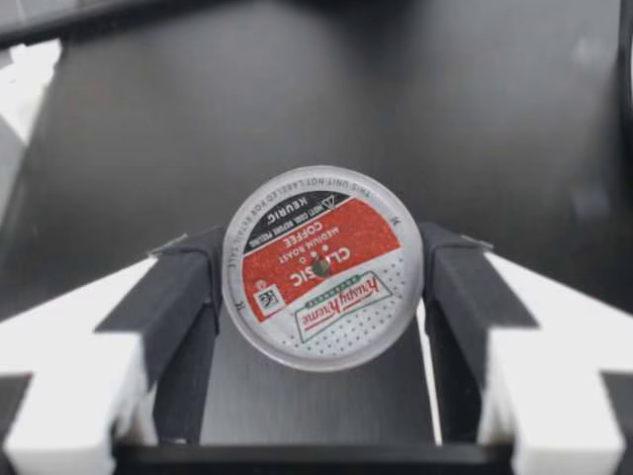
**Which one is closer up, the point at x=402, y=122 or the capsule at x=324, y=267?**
capsule at x=324, y=267

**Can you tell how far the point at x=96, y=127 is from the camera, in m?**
0.552

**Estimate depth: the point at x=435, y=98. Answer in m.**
0.463

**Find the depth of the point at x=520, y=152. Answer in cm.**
41.4

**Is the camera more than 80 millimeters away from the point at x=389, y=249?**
Yes.

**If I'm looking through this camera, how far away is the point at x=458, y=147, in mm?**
430

